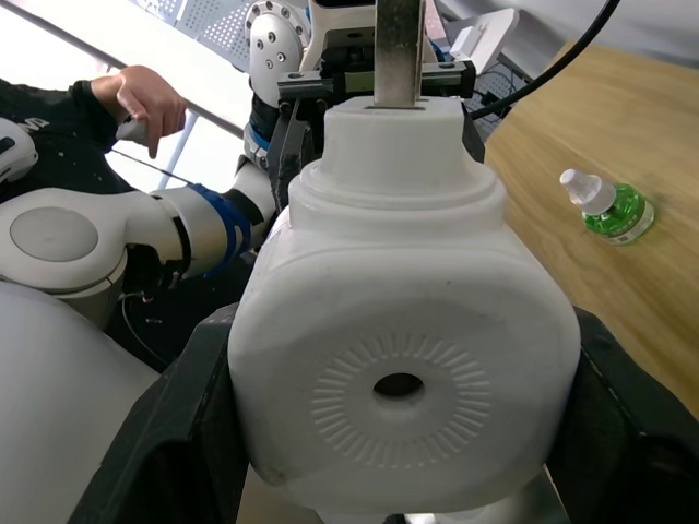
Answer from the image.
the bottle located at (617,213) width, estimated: 4 cm
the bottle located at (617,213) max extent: 8 cm
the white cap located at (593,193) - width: 3 cm
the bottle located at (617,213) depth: 34 cm
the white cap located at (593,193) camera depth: 33 cm
